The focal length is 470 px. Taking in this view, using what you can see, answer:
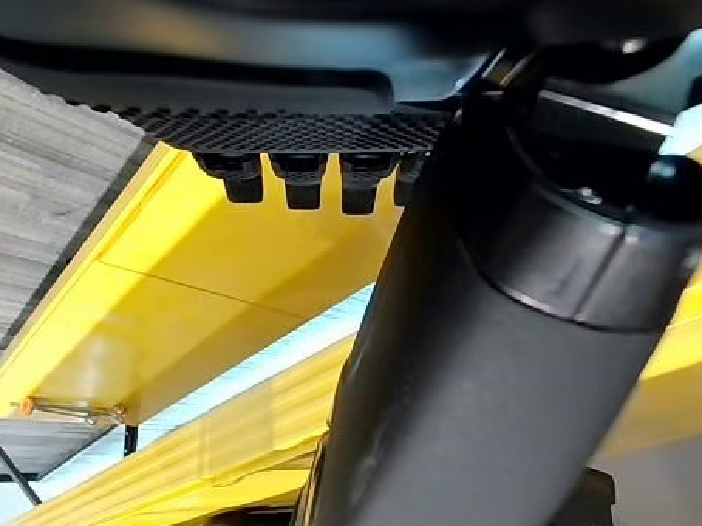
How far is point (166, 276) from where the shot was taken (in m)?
0.74

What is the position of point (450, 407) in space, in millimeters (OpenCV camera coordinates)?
(16, 23, 76)

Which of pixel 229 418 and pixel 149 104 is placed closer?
pixel 149 104

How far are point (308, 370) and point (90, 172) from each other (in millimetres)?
686

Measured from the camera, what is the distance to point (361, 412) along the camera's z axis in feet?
0.31

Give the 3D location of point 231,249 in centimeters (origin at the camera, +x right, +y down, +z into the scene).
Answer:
(-18.5, -2.1, 70.9)

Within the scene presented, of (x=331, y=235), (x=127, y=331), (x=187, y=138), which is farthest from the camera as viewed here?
(x=127, y=331)

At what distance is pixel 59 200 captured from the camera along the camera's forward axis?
82.4 centimetres

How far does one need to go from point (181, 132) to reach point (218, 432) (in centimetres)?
31.1

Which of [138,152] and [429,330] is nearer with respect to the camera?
[429,330]

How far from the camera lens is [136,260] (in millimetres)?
697

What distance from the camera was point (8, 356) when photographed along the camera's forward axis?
35.91 inches

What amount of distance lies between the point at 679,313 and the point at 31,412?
130.4 centimetres

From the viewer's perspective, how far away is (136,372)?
1.03 meters

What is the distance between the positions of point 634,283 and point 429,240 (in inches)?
1.03

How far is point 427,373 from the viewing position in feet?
0.25

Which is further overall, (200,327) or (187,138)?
(200,327)

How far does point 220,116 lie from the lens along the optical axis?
0.07m

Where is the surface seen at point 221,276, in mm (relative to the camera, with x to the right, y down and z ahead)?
(-215, 21, 766)

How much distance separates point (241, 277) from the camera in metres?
0.78

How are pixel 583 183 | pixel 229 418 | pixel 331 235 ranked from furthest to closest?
pixel 331 235 → pixel 229 418 → pixel 583 183

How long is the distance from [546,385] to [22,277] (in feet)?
3.85

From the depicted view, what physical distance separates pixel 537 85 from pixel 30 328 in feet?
3.30
